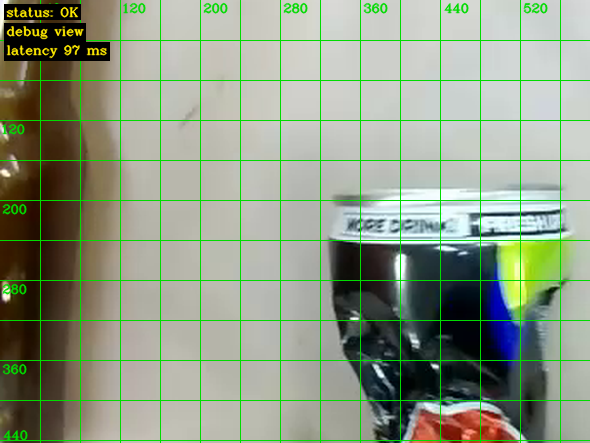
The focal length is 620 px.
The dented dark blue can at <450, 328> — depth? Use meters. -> The dented dark blue can at <450, 328> lies at roughly 0.117 m from the camera.
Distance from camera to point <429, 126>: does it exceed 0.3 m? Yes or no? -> no
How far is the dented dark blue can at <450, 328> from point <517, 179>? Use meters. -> The straight-line distance between the dented dark blue can at <450, 328> and point <517, 179> is 0.057 m.
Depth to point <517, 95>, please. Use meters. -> Seen from the camera, point <517, 95> lies at a depth of 0.153 m.
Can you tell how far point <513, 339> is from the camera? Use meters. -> From the lens, point <513, 339> is about 0.116 m away.
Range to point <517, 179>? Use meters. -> The estimated depth of point <517, 179> from the camera is 0.155 m.
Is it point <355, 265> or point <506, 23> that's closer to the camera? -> The nearer to the camera, of point <355, 265> and point <506, 23>, is point <355, 265>.
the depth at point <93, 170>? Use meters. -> The picture puts point <93, 170> at a depth of 0.180 m.
